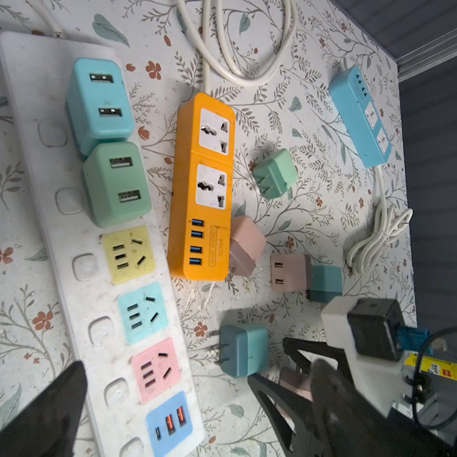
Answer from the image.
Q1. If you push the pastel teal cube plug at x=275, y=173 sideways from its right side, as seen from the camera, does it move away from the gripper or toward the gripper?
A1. Toward the gripper

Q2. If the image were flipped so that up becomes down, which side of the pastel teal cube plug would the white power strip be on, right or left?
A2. Left

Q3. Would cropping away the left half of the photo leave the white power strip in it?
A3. No

